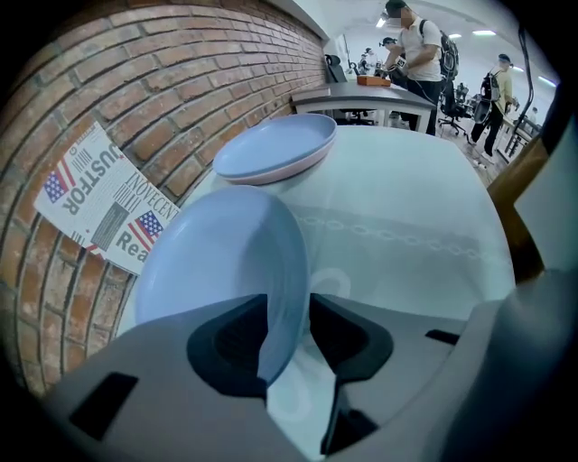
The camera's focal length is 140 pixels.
What distance separates the spot at (203, 184) from the camera, in centimeters? approx. 33.6 cm
Which of the spot at (342, 310) and the spot at (306, 227) is at the front, depth-wise? the spot at (342, 310)
I'd like the distance from the camera to the spot at (253, 199). In centimeters, please. approx. 17.8 cm
The spot at (366, 258) or the spot at (192, 303), which one's closer? the spot at (366, 258)
Tell me the distance between the spot at (306, 227) and the spot at (342, 310). In centimeters, please. approx. 11.0 cm
What's the z-distance of the spot at (266, 174) from the camera, in centimeters? approx. 19.5 cm
how far the spot at (192, 303) from the spot at (266, 174)
In centimeters, please. approx. 21.3 cm
